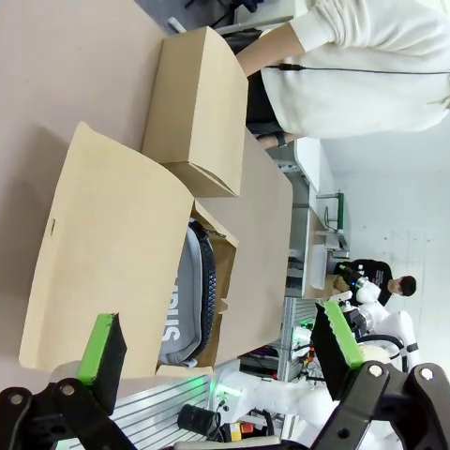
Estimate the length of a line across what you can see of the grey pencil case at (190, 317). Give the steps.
Real span ≈ 19.0 cm
Edge pixels: (180, 365), (208, 239)
Apparent span = √((208 − 180)² + (365 − 239)²) = 129 px
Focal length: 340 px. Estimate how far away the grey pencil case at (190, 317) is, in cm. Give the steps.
Distance = focal length × real span ÷ apparent span = 340 × 19.0 ÷ 129 = 50.1 cm
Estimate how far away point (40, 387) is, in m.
0.34
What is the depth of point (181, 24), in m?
1.93
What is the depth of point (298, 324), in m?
2.04
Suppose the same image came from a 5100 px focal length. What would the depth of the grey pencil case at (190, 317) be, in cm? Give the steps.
Distance = focal length × real span ÷ apparent span = 5100 × 19.0 ÷ 129 = 751.2 cm
